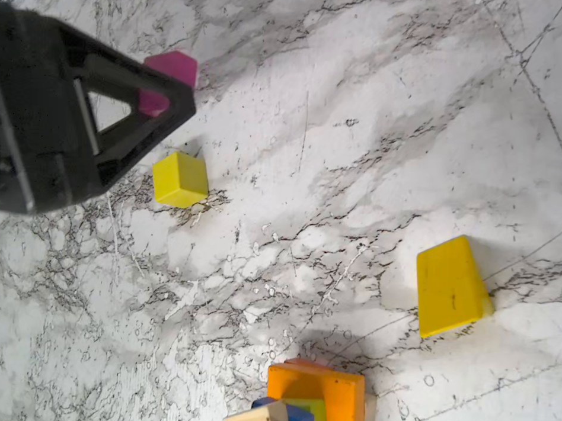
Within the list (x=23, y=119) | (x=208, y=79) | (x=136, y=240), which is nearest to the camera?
(x=23, y=119)

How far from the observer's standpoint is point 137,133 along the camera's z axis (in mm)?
205

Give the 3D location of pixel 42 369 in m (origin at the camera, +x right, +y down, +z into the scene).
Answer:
(-0.257, 0.164, 0.448)

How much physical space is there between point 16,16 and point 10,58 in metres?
0.014

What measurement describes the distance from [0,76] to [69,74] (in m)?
0.026

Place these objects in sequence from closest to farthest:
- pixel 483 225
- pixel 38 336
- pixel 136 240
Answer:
pixel 483 225
pixel 136 240
pixel 38 336

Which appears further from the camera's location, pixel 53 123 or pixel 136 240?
pixel 136 240

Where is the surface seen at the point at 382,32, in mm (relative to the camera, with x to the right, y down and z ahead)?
(65, -105, 256)

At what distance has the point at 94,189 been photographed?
0.173 m

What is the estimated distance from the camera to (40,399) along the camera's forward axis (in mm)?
443

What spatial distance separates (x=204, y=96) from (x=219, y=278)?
146mm

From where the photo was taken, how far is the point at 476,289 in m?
0.173

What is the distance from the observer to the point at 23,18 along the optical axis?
14.9 centimetres

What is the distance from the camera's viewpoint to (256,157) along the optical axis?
0.999ft

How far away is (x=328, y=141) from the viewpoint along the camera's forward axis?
26.8cm

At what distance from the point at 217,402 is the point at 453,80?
0.259 meters

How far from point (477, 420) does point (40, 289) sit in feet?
1.536

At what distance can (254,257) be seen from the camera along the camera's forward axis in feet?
0.958

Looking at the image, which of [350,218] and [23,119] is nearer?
[23,119]

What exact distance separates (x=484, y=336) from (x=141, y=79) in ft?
0.684

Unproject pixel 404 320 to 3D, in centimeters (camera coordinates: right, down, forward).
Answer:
(7.1, 5.9, 21.8)

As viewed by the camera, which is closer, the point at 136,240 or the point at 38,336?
the point at 136,240

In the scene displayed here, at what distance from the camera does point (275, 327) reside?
10.68 inches
